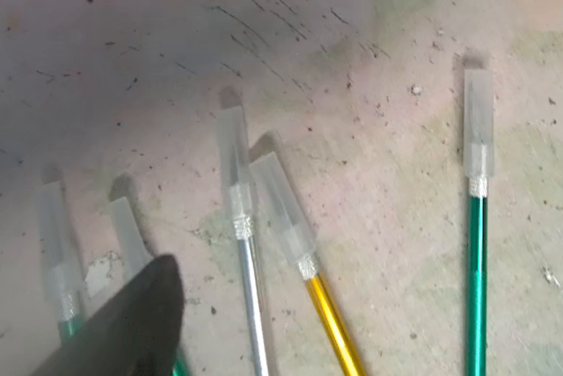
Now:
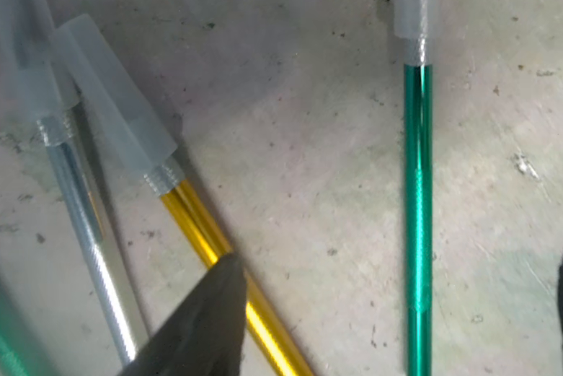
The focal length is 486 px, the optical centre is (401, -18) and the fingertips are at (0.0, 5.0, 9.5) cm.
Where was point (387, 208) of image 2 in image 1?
[453, 304]
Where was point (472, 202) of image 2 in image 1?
[513, 303]
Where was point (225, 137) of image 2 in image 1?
[346, 241]
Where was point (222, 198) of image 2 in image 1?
[340, 287]
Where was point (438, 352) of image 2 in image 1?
out of view
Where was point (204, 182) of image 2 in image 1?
[328, 274]
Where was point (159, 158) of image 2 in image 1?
[308, 253]
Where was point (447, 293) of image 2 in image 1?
out of view
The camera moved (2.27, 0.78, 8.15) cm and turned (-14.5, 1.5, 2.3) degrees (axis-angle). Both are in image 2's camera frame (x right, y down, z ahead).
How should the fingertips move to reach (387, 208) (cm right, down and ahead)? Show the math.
In image 1: (453, 304)
Lens distortion: small, but non-square pixels can throw off triangulation
Estimated depth ≈ 13.5 cm
Right of the camera ≈ -0.4 cm
Down from the camera ≈ 5.9 cm
From the fingertips = (right, down, depth) − fingertips = (-0.4, 5.9, 13.5) − (0.0, 5.0, 9.5) = (-0.4, 0.9, 4.0) cm
Would closing now pinch that exact spot? no
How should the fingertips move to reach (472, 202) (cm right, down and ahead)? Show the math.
In image 1: (513, 303)
Lens distortion: small, but non-square pixels can throw off triangulation
Estimated depth ≈ 13.7 cm
Right of the camera ≈ 2.0 cm
Down from the camera ≈ 5.8 cm
From the fingertips = (right, down, depth) − fingertips = (2.0, 5.8, 13.7) − (0.0, 5.0, 9.5) = (2.0, 0.8, 4.2) cm
Would closing now pinch that exact spot? no
